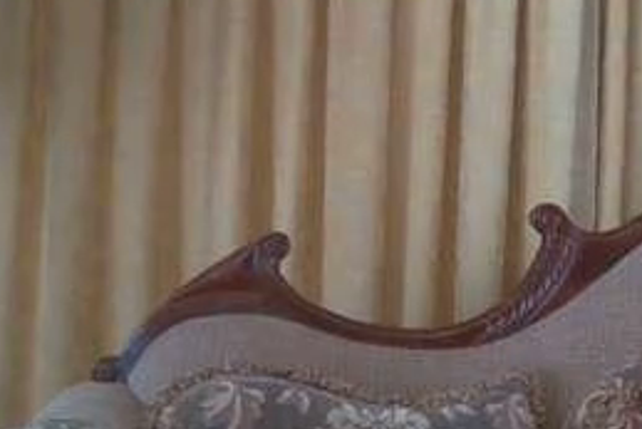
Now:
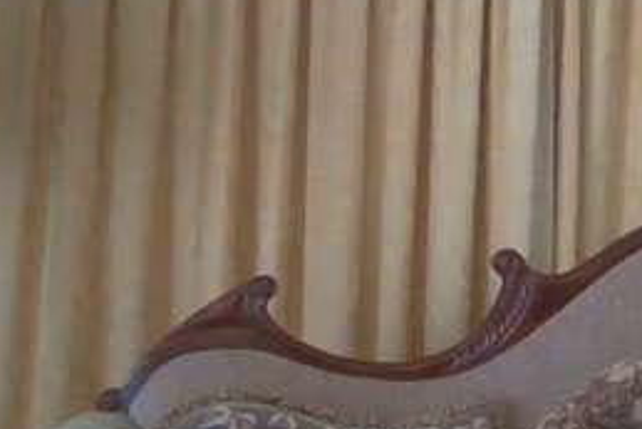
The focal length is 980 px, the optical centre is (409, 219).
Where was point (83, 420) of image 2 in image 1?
[80, 390]
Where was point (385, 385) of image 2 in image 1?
[410, 355]
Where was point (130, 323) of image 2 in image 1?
[136, 282]
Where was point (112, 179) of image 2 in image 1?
[115, 125]
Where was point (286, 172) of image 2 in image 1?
[303, 117]
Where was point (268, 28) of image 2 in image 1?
out of view
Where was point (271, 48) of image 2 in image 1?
out of view
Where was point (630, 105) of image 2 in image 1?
out of view
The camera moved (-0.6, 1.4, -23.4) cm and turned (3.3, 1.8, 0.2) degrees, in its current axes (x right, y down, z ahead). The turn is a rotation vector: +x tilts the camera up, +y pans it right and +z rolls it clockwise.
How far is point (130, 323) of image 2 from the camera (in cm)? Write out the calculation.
Match in image 1: (136, 282)
Lens distortion: small
Corrected for the turn = (136, 282) rotated by (-3.3, -1.8, -0.2) degrees = (101, 341)
Parallax in x = 101 − 130 = -29 px
Pixels from centre = 101 − 409 = -308 px
Depth = (focal length × move right − pixels from centre × move ahead) ÷ parallax = (980 × (-0.6) − (-308) × (-23.4)) ÷ (-29) = (-588 − 7207.2) ÷ (-29) = -7795.2 ÷ (-29) = 268.8 cm
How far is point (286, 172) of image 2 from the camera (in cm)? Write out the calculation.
Match in image 1: (303, 117)
Lens distortion: small
Corrected for the turn = (303, 117) rotated by (-3.3, -1.8, -0.2) degrees = (272, 174)
Parallax in x = 272 − 286 = -14 px
Pixels from centre = 272 − 409 = -137 px
Depth = (focal length × move right − pixels from centre × move ahead) ÷ parallax = (980 × (-0.6) − (-137) × (-23.4)) ÷ (-14) = (-588 − 3205.8) ÷ (-14) = -3793.8 ÷ (-14) = 271.0 cm
